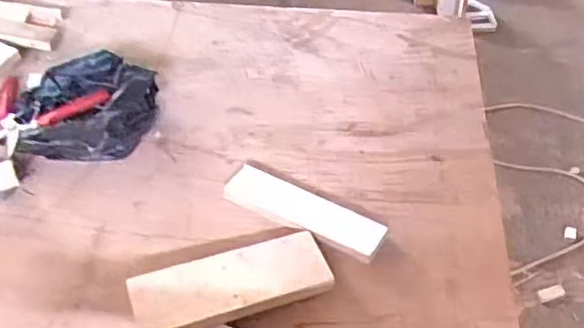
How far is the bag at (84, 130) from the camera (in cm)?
78.8
